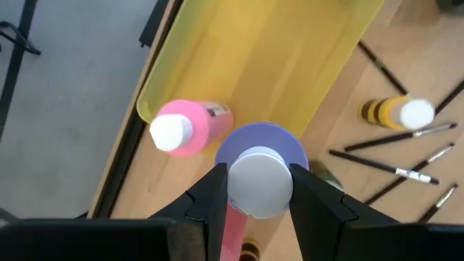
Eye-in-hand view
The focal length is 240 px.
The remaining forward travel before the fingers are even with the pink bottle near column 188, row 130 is 0.076 m.
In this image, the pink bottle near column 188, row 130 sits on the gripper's left.
